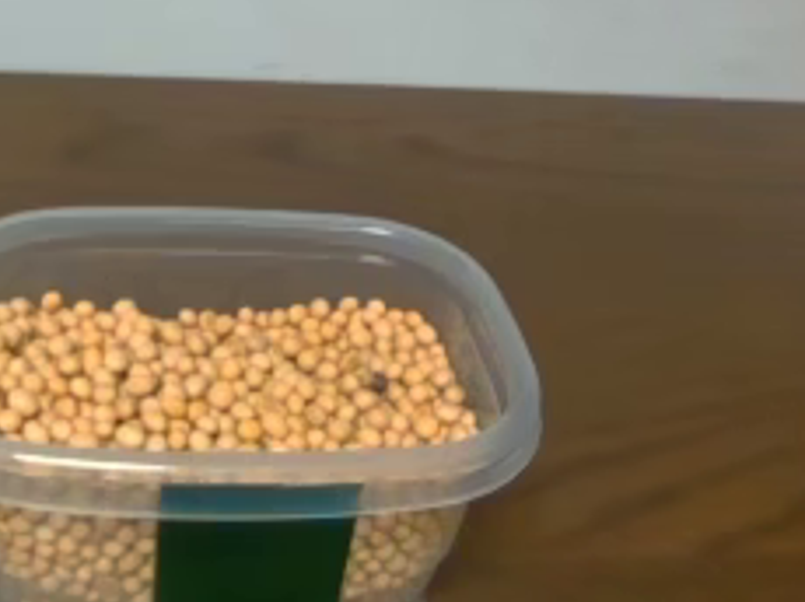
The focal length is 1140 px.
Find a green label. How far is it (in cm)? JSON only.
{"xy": [246, 565], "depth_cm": 26.9}
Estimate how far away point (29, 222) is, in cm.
32.8
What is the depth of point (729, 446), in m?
0.38
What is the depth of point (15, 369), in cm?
29.3
